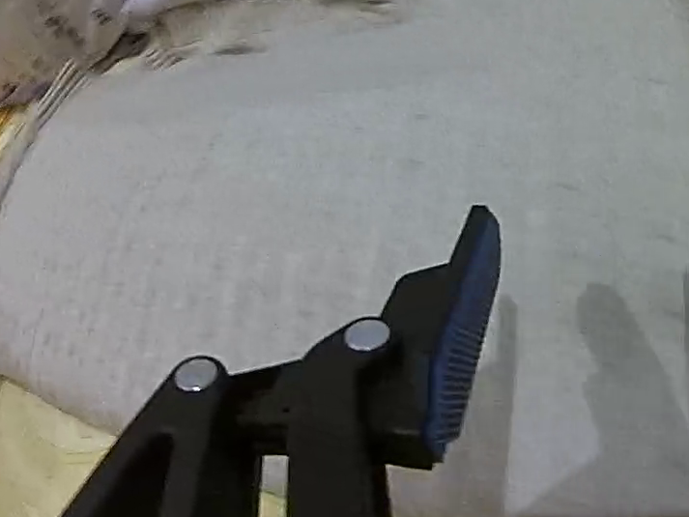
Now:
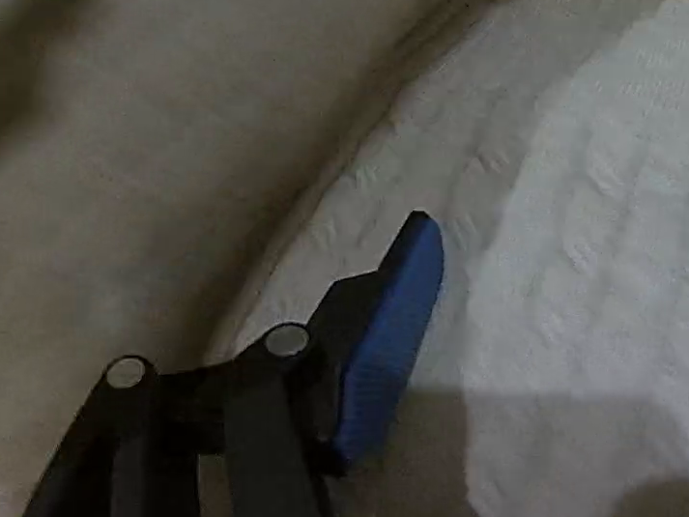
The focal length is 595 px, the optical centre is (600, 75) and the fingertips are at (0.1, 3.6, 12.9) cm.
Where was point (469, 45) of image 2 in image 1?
[240, 111]
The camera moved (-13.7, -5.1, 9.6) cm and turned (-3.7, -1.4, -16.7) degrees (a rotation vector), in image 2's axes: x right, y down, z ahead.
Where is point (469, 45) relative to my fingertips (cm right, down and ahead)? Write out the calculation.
In image 1: (240, 111)
Lens distortion: too large to triangulate
Estimated depth ≈ 17.2 cm
Right of the camera = (x − centre x) × depth / focal length = (469 − 600) × 17.2 / 595 = -3.8 cm
Down from the camera = (y − centre y) × depth / focal length = (45 − 75) × 17.2 / 595 = -0.9 cm
Offset = (right, down, depth) − fingertips = (-3.8, -0.9, 17.2) − (0.1, 3.6, 12.9) = (-3.9, -4.5, 4.3) cm
Is that point where the fingertips would close? no
